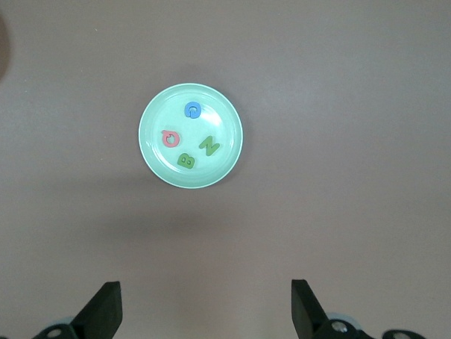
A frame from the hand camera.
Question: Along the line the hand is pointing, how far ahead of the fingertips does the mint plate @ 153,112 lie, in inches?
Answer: 16.0 inches

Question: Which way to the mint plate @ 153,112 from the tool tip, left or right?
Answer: left

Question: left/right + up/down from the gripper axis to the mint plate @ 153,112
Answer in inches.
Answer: 4.9 inches left, then 5.7 inches up

